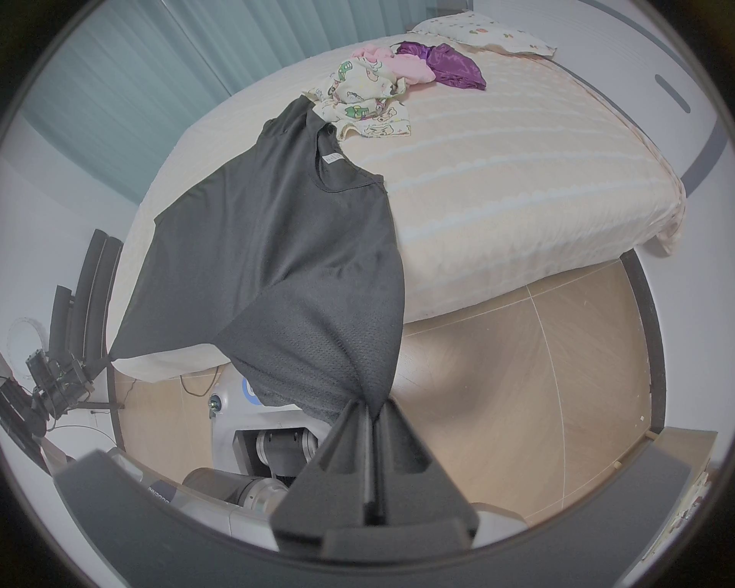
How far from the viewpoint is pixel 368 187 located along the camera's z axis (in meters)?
0.243

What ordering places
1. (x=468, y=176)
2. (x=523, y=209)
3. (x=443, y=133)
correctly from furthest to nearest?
1. (x=443, y=133)
2. (x=468, y=176)
3. (x=523, y=209)

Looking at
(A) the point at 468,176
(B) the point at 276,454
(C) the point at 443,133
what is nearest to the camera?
(A) the point at 468,176

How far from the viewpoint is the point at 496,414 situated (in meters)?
0.473

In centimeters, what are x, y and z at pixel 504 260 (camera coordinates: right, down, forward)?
(18.3, -4.5, 23.1)

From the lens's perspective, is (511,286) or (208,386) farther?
(208,386)

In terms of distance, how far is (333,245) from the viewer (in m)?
0.215

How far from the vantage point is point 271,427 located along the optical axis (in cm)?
36.3

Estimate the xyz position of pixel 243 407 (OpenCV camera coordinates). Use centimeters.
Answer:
(-28.6, 26.2, 37.4)

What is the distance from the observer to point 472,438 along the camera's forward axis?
0.471 m

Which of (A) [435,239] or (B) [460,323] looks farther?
(B) [460,323]

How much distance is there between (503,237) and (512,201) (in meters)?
0.053

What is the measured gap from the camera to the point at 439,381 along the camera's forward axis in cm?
54.1

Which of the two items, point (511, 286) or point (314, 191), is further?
point (511, 286)

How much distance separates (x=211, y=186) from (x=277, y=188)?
0.795ft

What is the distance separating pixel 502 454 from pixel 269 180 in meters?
0.913

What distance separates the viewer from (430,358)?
56.7 cm

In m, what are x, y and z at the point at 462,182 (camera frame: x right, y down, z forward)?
(0.126, -0.148, 0.227)

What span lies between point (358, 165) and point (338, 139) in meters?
0.092

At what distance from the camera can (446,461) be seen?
46.9 centimetres

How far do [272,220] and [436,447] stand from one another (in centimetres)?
69.9

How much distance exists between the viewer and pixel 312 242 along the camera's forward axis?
216 mm
